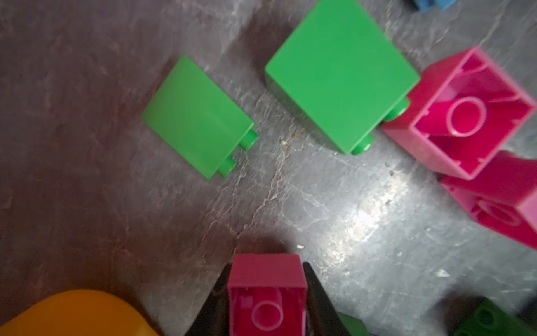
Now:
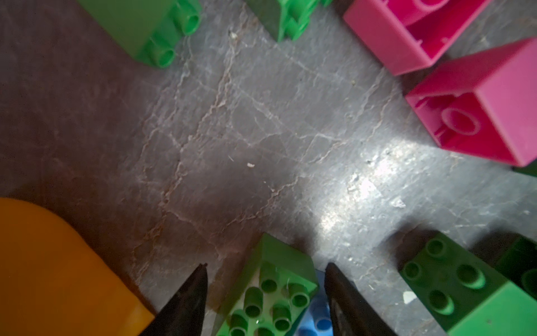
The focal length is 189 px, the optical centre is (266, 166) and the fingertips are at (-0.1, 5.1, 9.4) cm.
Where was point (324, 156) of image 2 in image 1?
[369, 236]
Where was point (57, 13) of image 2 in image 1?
[136, 136]
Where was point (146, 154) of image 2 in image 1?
[206, 242]
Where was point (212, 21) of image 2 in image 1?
[266, 133]
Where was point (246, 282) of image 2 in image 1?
out of view
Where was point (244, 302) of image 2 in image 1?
out of view
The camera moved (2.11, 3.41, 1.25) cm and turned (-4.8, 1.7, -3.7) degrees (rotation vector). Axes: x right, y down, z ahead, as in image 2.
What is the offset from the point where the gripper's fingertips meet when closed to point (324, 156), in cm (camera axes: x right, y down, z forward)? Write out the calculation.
In image 1: (369, 236)
Lens distortion: small, but non-square pixels can throw off triangulation
Estimated depth ≈ 9.3 cm
Right of the camera = (x − centre x) × depth / focal length = (324 − 266) × 9.3 / 189 = 2.9 cm
Down from the camera = (y − centre y) × depth / focal length = (156 − 166) × 9.3 / 189 = -0.5 cm
Offset = (right, down, depth) − fingertips = (2.9, -0.5, 9.3) − (-0.1, 5.1, 9.4) = (3.0, -5.6, -0.1) cm
Between the fingers? no
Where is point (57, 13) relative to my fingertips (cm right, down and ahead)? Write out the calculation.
In image 1: (136, 136)
Lens distortion: small, but non-square pixels can throw off triangulation
Estimated depth ≈ 8.0 cm
Right of the camera ≈ -8.9 cm
Down from the camera ≈ -6.1 cm
Offset = (right, down, depth) − fingertips = (-8.9, -6.1, 8.0) − (-0.1, 5.1, 9.4) = (-8.8, -11.2, -1.4) cm
Between the fingers? no
